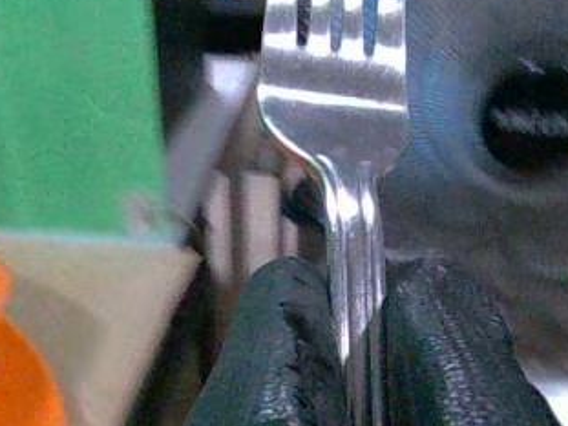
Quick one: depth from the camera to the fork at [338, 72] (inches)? 4.9
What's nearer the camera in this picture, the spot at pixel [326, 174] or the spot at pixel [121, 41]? spot at pixel [326, 174]
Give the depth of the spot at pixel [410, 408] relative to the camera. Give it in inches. 2.7
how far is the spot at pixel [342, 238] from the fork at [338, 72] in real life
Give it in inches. 1.4
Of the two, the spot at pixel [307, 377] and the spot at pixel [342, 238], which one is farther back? spot at pixel [342, 238]
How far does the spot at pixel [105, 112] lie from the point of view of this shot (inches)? 15.0
